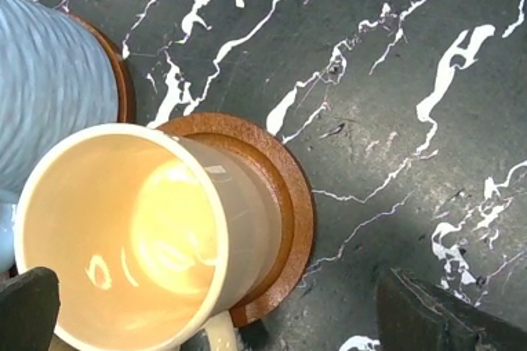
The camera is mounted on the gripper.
Input: Distance between end-effector fingertips and the orange-tan coaster at column 239, row 136 (centimetres)? Write numbers in words.
Output: thirteen centimetres
